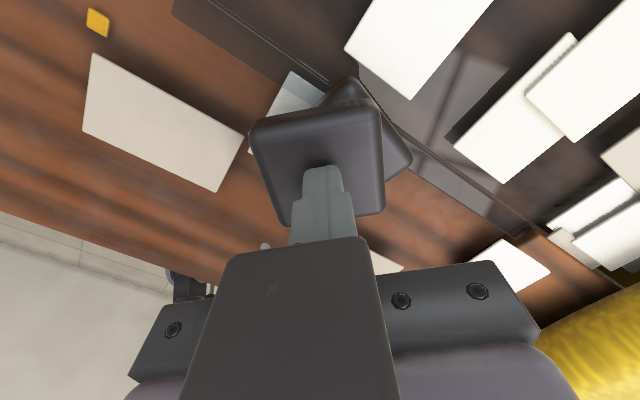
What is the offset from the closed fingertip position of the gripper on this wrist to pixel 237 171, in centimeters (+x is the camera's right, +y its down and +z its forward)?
(-7.4, -1.7, 7.2)

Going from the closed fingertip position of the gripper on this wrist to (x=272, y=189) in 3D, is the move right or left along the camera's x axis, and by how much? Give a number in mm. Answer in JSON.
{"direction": "left", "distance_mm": 32}

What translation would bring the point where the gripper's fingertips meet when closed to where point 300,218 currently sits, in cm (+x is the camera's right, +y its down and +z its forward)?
(-1.2, 1.6, -4.3)

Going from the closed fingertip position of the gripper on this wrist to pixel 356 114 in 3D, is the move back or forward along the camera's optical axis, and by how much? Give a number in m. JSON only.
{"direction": "back", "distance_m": 0.021}

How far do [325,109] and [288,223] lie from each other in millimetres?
77

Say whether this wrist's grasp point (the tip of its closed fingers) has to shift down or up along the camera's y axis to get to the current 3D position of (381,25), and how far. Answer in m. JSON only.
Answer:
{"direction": "up", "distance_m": 0.090}

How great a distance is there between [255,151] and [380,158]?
71mm

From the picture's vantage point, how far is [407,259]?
29.7 cm

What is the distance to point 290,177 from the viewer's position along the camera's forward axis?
0.157m

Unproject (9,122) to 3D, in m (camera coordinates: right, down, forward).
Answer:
(-0.238, -0.059, 0.204)

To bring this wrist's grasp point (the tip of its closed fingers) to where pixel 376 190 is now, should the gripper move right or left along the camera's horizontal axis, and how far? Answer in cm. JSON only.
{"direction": "right", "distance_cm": 3.1}

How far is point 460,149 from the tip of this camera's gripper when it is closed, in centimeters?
11.4

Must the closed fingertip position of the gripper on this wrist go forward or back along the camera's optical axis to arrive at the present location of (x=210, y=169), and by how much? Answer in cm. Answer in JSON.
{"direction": "forward", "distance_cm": 4.9}

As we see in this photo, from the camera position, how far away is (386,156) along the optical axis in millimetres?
178

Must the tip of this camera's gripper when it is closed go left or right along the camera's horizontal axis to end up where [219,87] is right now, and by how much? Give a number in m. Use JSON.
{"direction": "left", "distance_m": 0.075}

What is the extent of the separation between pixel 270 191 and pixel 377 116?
3.00 inches

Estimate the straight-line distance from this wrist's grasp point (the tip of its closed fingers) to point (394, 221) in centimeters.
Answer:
13.1

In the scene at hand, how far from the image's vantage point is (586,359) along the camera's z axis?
25.7 cm

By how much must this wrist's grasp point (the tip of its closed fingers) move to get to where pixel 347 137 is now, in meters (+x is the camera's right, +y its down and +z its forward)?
(0.012, -0.025, -0.016)

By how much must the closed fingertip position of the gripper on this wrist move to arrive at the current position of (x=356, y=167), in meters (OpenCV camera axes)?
(0.018, -0.011, -0.005)
